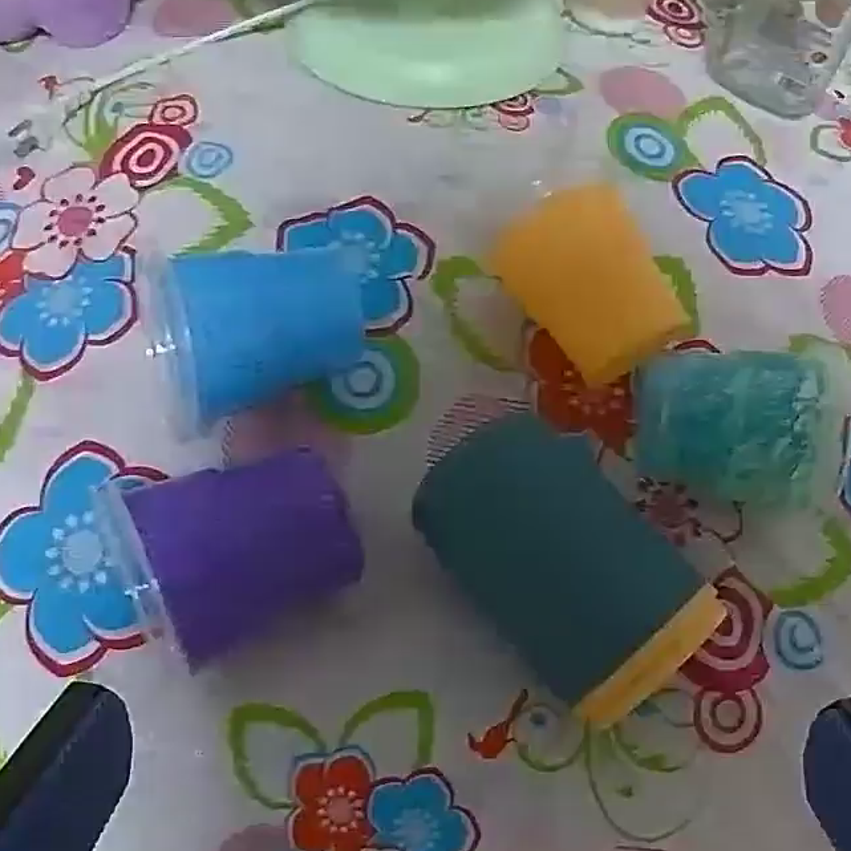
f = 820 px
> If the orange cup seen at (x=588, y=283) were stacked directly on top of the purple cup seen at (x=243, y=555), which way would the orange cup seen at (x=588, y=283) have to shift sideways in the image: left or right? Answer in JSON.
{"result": "left"}
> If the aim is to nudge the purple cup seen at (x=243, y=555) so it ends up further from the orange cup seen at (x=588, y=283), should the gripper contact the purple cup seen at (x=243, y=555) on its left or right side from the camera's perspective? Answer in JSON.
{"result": "right"}
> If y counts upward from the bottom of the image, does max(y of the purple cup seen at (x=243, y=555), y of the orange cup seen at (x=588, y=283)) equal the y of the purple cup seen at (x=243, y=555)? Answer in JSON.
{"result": "no"}
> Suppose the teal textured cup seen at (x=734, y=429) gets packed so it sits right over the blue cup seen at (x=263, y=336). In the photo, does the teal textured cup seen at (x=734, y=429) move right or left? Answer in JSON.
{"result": "left"}
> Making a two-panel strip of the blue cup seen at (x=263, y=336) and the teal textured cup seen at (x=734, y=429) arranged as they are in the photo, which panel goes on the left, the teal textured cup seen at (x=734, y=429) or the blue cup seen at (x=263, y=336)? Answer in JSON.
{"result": "the blue cup"}
